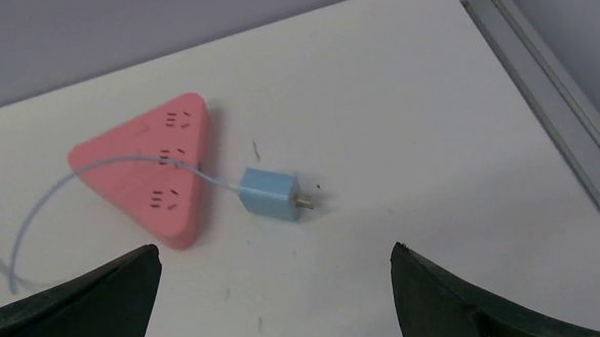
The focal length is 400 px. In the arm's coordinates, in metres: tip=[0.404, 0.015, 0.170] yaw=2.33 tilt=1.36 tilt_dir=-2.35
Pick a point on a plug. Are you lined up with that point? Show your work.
Plug: pixel (271, 195)
Going straight down, the gripper lands at: (326, 335)
Gap right in the picture ≈ -0.034 m
Gap up in the picture ≈ 0.100 m
Picture right, in the arm's axes = (cos(yaw), sin(yaw)) = (cos(2.33), sin(2.33)) = (-0.688, 0.725)
Picture up, in the arm's axes = (-sin(yaw), cos(yaw)) = (-0.725, -0.688)
Move = gap right × picture right + gap up × picture up = -0.034 × (-0.688, 0.725) + 0.100 × (-0.725, -0.688) = (-0.049, -0.093) m
Target = tip + move = (0.404, 0.015) + (-0.049, -0.093) = (0.355, -0.078) m
Distance to move = √((-0.049)² + (-0.093)²) = 0.105 m
Lined up (within 0.02 m)? 0.105 ≥ 0.02, so no
